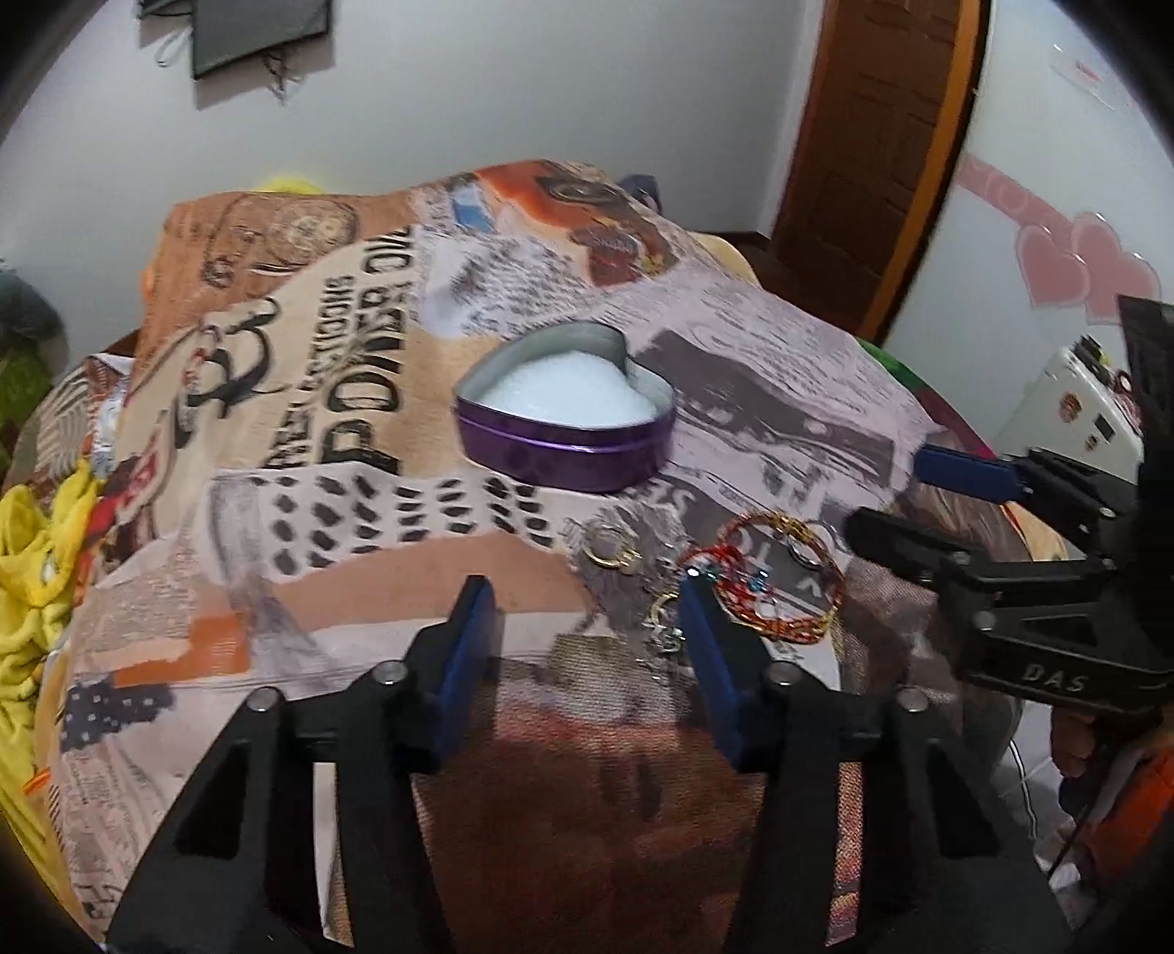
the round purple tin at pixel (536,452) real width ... 10cm
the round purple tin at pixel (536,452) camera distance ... 19cm
